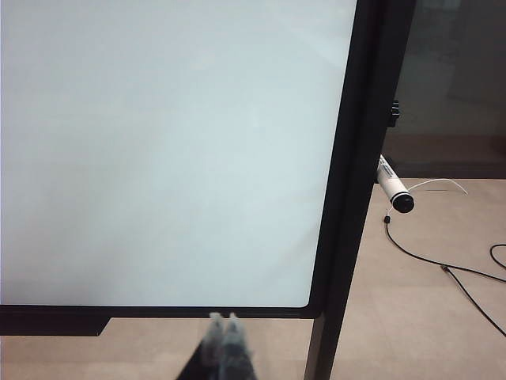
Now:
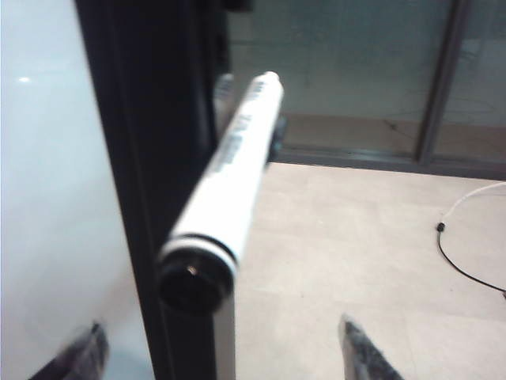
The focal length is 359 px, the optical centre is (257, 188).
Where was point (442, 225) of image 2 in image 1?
[388, 217]
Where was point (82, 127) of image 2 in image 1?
[317, 166]
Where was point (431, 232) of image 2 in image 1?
[381, 224]
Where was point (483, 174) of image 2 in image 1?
[415, 174]
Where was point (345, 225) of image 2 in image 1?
hidden
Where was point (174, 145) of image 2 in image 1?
[365, 171]
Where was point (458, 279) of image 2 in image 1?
[406, 259]
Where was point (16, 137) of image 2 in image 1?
[285, 171]
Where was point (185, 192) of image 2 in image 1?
[364, 187]
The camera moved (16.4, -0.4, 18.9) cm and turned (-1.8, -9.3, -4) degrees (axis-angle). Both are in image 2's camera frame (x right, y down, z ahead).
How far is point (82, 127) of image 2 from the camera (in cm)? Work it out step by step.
Same point in image 1: (317, 166)
Lens distortion: small
Without the rotation = (317, 166) rotated by (1.8, 9.3, 4) degrees = (381, 160)
Shift in x = 381 - 82 = 299 px
Pixels from centre = 381 - 257 = 124 px
Depth = (focal length * move right - pixels from centre * move ahead) / shift = (359 * 16.4 - 124 * 18.9) / 299 = (5887.6 - 2343.6) / 299 = 3544 / 299 = 11.9 cm
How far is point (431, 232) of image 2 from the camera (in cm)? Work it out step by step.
Same point in image 1: (381, 224)
Lens distortion: small
Without the rotation = (381, 224) rotated by (1.8, 9.3, 4) degrees = (447, 226)
Shift in x = 447 - 431 = 16 px
Pixels from centre = 447 - 257 = 190 px
Depth = (focal length * move right - pixels from centre * move ahead) / shift = (359 * 16.4 - 190 * 18.9) / 16 = (5887.6 - 3591) / 16 = 2296.6 / 16 = 143.5 cm
